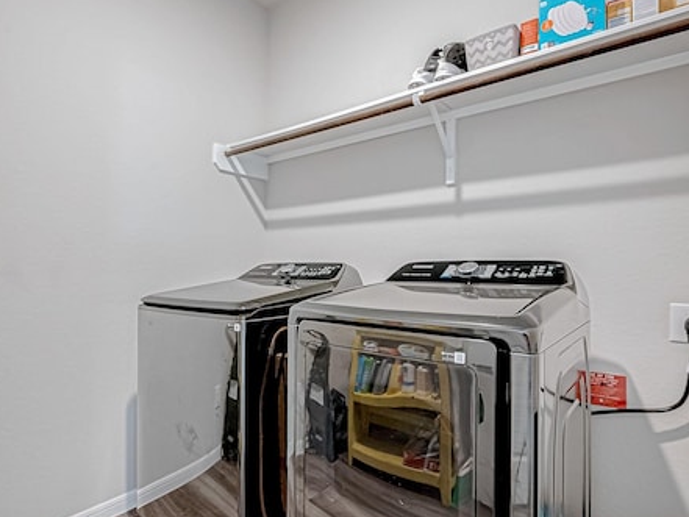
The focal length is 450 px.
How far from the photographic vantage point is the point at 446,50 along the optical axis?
1.76 meters

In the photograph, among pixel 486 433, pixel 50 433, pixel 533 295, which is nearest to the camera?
pixel 486 433

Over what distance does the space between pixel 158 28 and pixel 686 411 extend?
2.57 m

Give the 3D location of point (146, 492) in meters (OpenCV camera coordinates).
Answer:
(-0.76, 0.90, 1.69)

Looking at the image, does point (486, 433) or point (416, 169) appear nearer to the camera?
point (486, 433)

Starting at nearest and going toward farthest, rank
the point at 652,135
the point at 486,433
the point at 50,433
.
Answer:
1. the point at 486,433
2. the point at 652,135
3. the point at 50,433

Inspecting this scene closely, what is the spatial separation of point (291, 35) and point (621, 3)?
5.58 ft

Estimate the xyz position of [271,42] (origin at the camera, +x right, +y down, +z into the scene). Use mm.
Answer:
(-436, -1277, 2652)

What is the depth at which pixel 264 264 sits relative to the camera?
2.49 m

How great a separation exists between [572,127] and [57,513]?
2.44m

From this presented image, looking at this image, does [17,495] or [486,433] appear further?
[17,495]

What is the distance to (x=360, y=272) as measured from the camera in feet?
7.01

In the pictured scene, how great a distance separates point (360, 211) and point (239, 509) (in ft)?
4.41

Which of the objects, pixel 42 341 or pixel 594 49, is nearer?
pixel 594 49

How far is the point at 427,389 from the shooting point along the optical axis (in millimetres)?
1041

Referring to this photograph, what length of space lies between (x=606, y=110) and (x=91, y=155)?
6.49 ft

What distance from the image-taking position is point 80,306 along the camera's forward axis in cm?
180

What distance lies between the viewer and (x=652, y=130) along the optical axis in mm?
1449

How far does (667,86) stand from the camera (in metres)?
1.42

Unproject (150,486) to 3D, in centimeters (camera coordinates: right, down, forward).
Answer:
(-74, 87, 168)

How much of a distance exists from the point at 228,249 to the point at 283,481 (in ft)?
4.08

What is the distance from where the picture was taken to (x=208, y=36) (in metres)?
2.31

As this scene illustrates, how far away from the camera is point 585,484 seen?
4.82 ft
